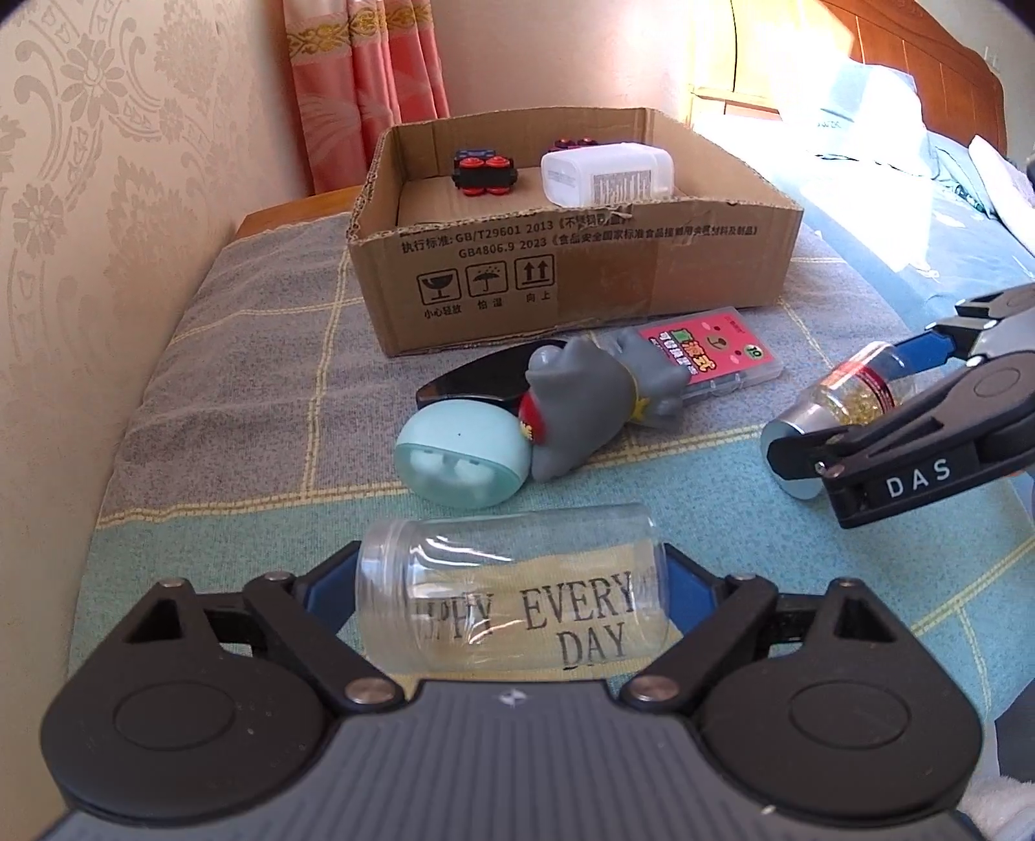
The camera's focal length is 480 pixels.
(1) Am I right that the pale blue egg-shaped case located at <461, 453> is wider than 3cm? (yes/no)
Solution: Yes.
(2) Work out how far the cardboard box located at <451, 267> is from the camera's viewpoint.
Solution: 22.2cm.
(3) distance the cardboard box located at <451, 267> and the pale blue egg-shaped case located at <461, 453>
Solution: 9.3cm.
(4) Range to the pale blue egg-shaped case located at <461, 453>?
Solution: 19.6cm.
